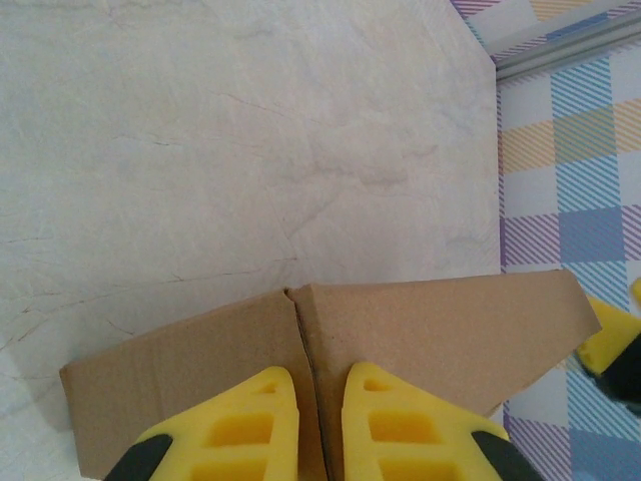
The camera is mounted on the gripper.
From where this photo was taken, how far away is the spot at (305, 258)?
11.3 inches, roughly.

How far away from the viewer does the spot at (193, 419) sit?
2.7 inches or so.

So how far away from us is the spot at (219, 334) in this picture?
About 4.4 inches from the camera.

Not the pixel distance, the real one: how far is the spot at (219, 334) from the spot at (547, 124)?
Around 30.9 inches.

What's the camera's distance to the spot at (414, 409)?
The camera is 2.8 inches from the spot at (414, 409).

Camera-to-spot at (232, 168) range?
I'd estimate 9.6 inches.

